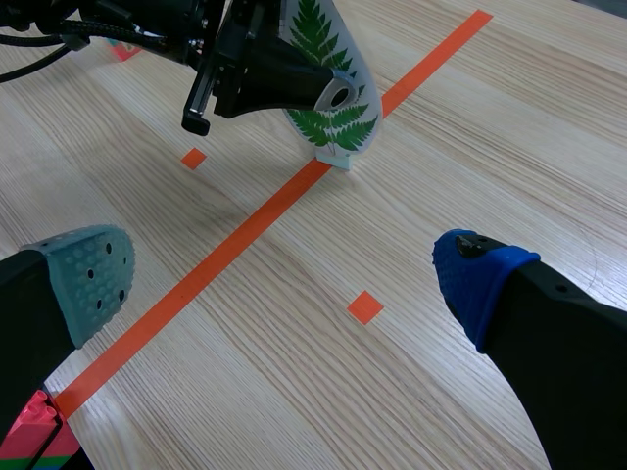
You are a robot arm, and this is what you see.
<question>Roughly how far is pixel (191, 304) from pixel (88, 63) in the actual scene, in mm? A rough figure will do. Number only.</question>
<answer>353</answer>
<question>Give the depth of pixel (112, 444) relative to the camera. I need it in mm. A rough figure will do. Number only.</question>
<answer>267</answer>
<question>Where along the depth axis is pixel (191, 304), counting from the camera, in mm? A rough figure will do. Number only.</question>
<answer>308</answer>
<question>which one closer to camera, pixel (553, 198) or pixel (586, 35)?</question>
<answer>pixel (553, 198)</answer>
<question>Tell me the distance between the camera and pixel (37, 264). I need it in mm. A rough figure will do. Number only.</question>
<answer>80</answer>
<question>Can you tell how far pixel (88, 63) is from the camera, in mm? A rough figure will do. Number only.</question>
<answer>460</answer>
